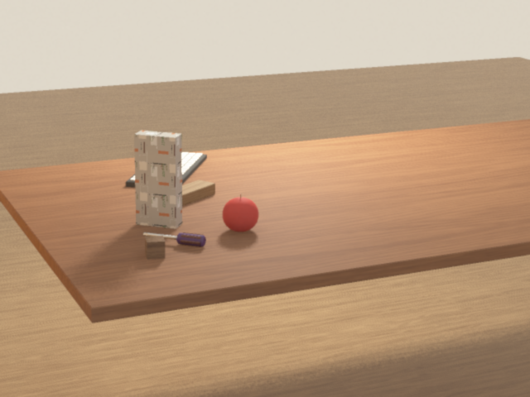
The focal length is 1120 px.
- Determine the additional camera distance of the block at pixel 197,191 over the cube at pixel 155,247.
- The additional distance from the camera to the block at pixel 197,191, beyond the cube at pixel 155,247, is 38 centimetres.
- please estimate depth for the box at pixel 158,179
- The box at pixel 158,179 appears at a camera distance of 239 centimetres.
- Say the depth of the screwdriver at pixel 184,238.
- Along the camera's viewing axis, the screwdriver at pixel 184,238 is 230 centimetres out.
